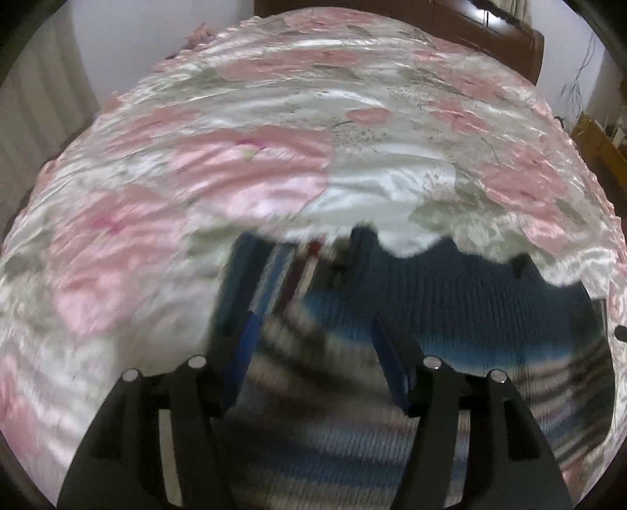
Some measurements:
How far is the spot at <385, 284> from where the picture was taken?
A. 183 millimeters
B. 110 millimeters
A
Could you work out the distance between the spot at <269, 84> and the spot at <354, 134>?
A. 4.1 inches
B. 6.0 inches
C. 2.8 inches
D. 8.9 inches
D
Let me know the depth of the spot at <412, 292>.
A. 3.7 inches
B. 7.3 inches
B
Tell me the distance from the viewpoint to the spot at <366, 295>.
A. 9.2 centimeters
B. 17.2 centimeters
B
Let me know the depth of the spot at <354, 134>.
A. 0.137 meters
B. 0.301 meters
B
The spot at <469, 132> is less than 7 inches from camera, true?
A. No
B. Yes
A
